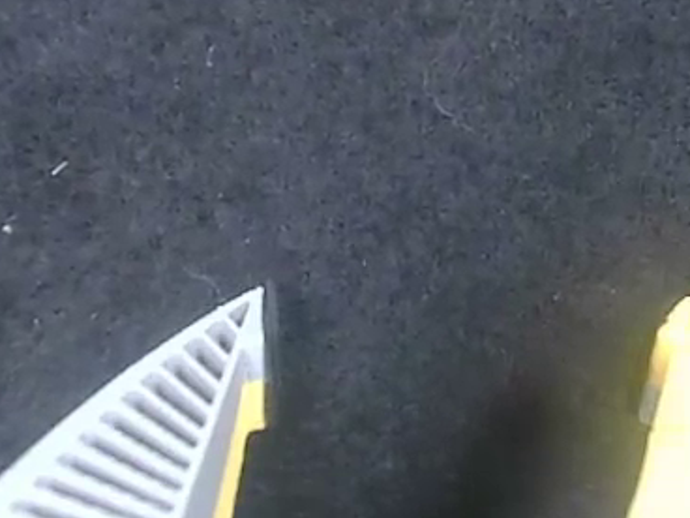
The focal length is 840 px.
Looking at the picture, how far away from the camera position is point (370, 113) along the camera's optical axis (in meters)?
0.15

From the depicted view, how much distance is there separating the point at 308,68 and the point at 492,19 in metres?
0.04

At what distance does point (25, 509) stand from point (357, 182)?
0.08 metres

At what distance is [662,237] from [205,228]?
0.09 m

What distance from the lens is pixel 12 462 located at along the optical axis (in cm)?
13.5

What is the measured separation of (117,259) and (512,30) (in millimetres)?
80

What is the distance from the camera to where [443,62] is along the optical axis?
14.8 centimetres

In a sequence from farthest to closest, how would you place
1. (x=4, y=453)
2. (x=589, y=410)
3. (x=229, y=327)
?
(x=589, y=410), (x=4, y=453), (x=229, y=327)

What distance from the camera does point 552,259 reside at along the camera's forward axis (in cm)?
15.6

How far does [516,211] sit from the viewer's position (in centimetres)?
15.3

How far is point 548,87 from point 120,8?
0.08 metres

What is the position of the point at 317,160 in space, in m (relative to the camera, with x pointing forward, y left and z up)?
(0.144, 0.005, 0.017)

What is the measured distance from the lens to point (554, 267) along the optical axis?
156mm

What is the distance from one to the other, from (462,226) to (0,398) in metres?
0.08

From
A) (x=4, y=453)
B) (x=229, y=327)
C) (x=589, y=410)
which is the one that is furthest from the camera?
(x=589, y=410)

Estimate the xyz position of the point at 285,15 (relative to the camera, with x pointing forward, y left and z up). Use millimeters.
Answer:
(141, 10, 41)

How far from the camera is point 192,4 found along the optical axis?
0.14 metres

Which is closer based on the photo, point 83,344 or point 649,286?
point 83,344

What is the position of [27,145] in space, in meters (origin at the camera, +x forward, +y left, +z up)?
(0.133, 0.049, 0.018)

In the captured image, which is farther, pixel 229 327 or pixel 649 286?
pixel 649 286

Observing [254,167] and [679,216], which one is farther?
[679,216]

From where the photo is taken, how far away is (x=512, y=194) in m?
0.15

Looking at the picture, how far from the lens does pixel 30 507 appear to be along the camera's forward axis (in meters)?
0.09
